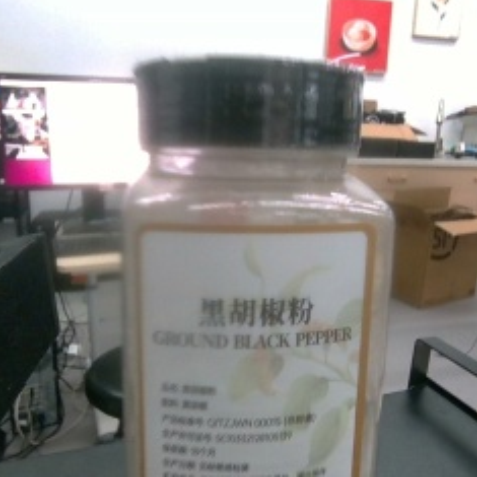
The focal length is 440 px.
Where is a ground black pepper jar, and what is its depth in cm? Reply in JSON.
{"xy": [256, 285], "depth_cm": 9.8}
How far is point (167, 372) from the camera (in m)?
0.102
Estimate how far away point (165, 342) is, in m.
0.101
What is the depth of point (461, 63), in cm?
318.9
